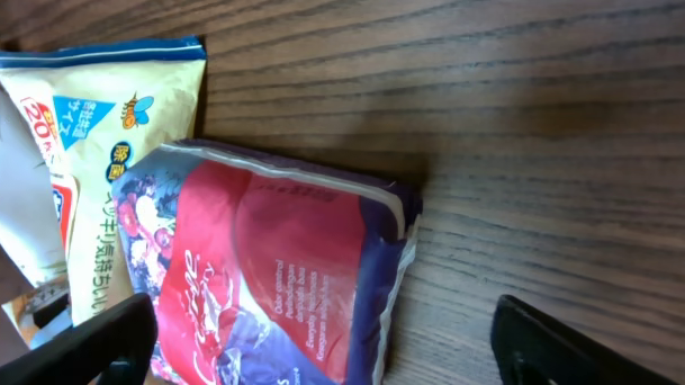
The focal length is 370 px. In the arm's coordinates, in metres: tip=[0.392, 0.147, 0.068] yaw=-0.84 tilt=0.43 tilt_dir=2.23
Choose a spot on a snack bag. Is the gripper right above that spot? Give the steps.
Snack bag: at (269, 238)
Spot straight below the gripper: (349, 271)
Gap right in the picture ≈ -0.029 m
Gap up in the picture ≈ 0.004 m
Picture right, in the arm's axes = (cos(yaw), sin(yaw)) = (cos(-0.84), sin(-0.84)) = (0.667, -0.745)
Picture up, in the arm's axes = (-sin(yaw), cos(yaw)) = (0.745, 0.667)
Move = gap right · picture right + gap up · picture up = -0.029 · (0.667, -0.745) + 0.004 · (0.745, 0.667) = (-0.016, 0.024) m
Goal = tip + move = (0.392, 0.147) + (-0.016, 0.024) = (0.376, 0.171) m
Distance to move = √((-0.016)² + 0.024²) = 0.029 m
Lined up (within 0.02 m)? 0.029 ≥ 0.02, so no
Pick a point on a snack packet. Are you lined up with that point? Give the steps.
Snack packet: at (11, 200)
Spot straight below the gripper: (349, 271)
Gap right in the picture ≈ -0.239 m
Gap up in the picture ≈ -0.036 m, after correcting for the viewing angle (in raw pixels, the point is above the landing spot)
Picture right, in the arm's axes = (cos(yaw), sin(yaw)) = (cos(-0.84), sin(-0.84)) = (0.667, -0.745)
Picture up, in the arm's axes = (-sin(yaw), cos(yaw)) = (0.745, 0.667)
Move = gap right · picture right + gap up · picture up = -0.239 · (0.667, -0.745) + (-0.036) · (0.745, 0.667) = (-0.186, 0.154) m
Goal = tip + move = (0.392, 0.147) + (-0.186, 0.154) = (0.206, 0.301) m
Distance to move = √((-0.186)² + 0.154²) = 0.241 m
Lined up (within 0.02 m)? 0.241 ≥ 0.02, so no
